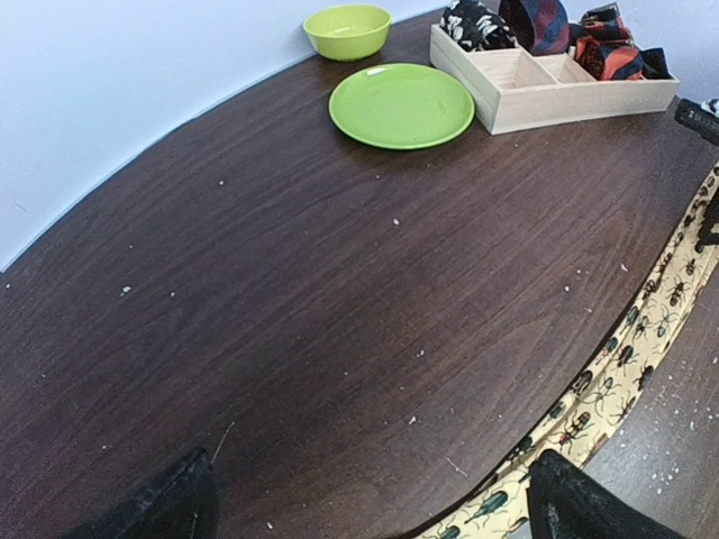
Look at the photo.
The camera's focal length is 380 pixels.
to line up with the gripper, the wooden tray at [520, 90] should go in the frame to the left.
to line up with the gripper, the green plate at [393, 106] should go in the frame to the left.
